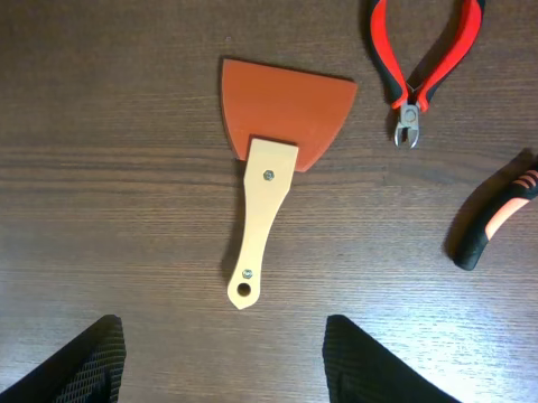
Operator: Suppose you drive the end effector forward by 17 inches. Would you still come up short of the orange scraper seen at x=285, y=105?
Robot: no
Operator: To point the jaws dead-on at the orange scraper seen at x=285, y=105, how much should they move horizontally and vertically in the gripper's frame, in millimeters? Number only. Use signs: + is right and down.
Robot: [47, -24]
